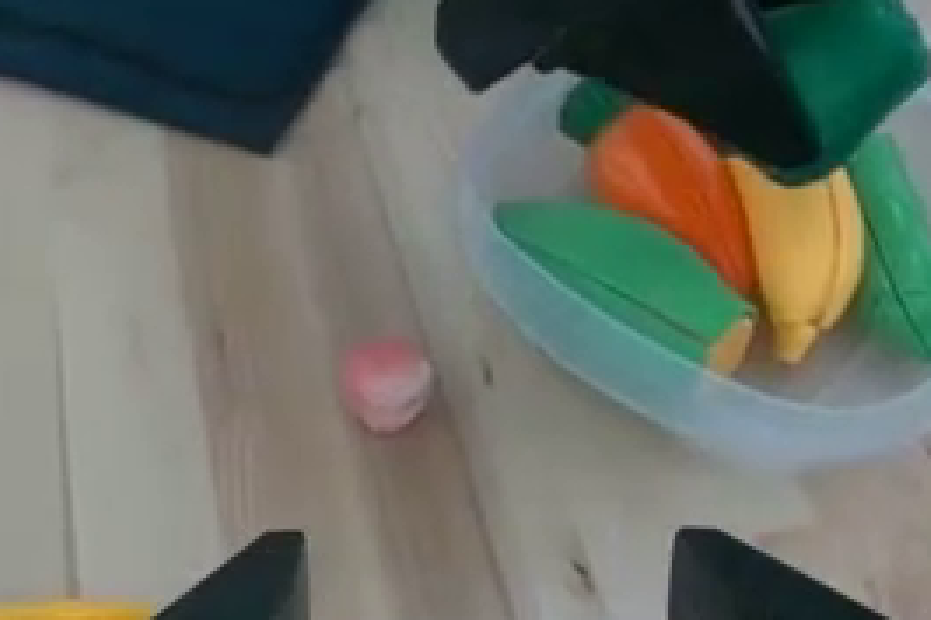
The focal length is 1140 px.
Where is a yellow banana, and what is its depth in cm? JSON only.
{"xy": [806, 218], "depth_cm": 35.4}
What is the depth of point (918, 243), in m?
0.357
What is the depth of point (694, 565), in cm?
10.1
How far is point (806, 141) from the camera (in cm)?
29.6
